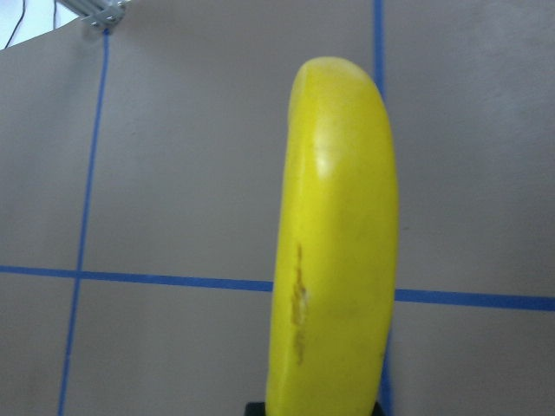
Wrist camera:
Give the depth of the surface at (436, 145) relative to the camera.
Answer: 34.7 cm
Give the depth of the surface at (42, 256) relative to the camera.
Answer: 59.0 cm
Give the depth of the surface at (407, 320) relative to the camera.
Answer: 33.4 cm
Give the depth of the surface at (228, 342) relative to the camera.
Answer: 41.5 cm
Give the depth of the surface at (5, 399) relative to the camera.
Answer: 57.4 cm
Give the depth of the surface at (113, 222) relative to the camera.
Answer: 52.9 cm
